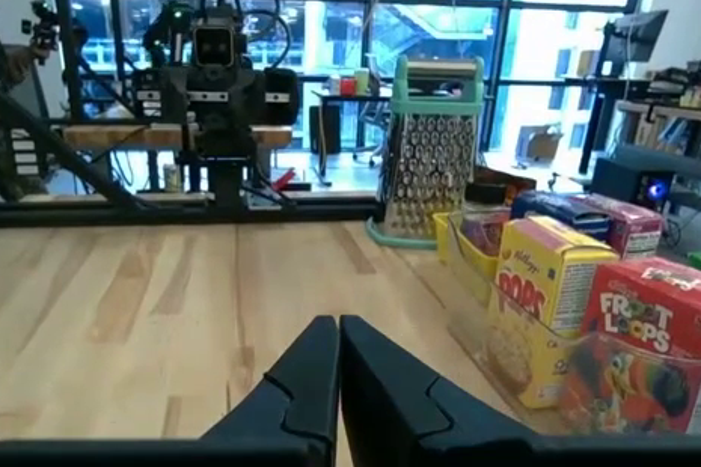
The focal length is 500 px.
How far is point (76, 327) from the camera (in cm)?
46.1
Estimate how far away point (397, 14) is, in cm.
413.7
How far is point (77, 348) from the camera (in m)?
0.43
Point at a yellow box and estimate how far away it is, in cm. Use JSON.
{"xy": [552, 255], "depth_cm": 31.9}
